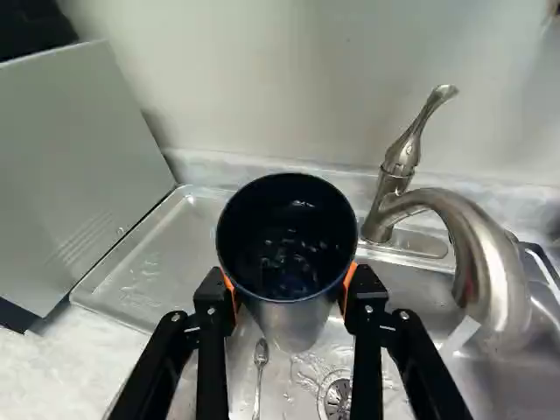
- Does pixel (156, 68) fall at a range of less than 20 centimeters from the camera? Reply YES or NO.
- NO.
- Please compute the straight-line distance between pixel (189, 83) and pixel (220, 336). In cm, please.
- Roughly 47.1 centimeters.
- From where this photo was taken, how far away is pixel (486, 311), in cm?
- Roughly 14.7 centimeters.
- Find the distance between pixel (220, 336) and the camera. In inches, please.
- Roughly 4.3 inches.
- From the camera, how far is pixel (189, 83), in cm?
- Roughly 40.9 centimeters.
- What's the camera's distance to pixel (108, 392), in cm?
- Roughly 27.8 centimeters.
